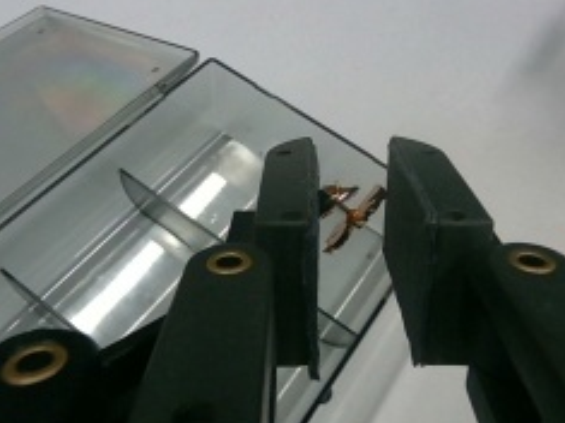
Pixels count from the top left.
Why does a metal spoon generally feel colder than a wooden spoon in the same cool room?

Metal conducts heat away from the hand more quickly than wood does.

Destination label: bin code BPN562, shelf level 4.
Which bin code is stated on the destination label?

The stated bin code is BPN562.

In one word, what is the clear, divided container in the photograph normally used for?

Storage

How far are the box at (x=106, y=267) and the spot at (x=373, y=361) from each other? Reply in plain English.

The Euclidean distance from the box at (x=106, y=267) to the spot at (x=373, y=361) measures 11.8 centimetres.

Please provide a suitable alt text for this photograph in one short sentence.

A black robotic gripper reaches over an open, clear plastic compartment box near a shiny copper-coloured item.

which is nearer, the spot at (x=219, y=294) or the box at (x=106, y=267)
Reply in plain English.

Between the spot at (x=219, y=294) and the box at (x=106, y=267), the one that comes first in depth is the spot at (x=219, y=294).

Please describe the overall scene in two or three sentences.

A black two-fingered gripper is seen from above, with its jaws apart near a shiny copper-coloured item. Beneath it is a transparent plastic container with internal dividers and an open lid. The container rests on a plain, pale surface.

